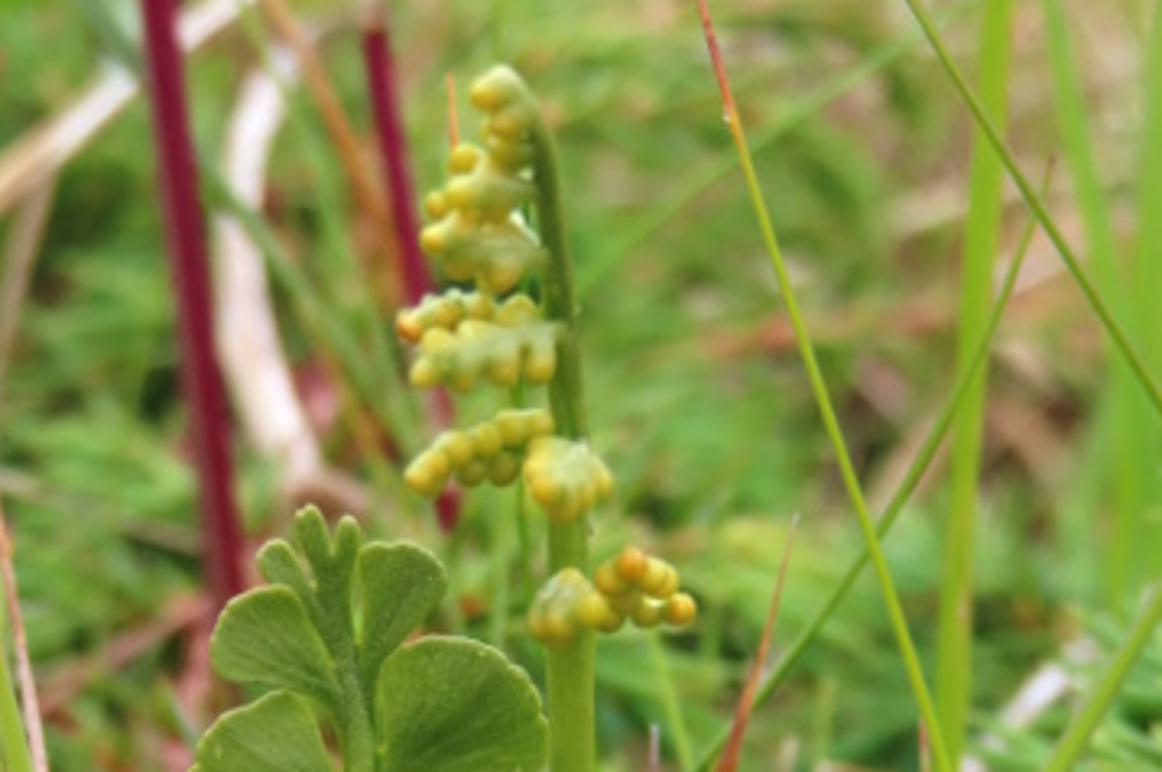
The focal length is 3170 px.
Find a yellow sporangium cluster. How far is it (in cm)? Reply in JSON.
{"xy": [494, 316], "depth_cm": 17.6}
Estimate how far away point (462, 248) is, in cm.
17.5
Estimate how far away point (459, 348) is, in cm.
17.2
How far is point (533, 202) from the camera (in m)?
0.179
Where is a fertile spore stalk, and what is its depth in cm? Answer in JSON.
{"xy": [569, 640], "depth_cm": 17.8}
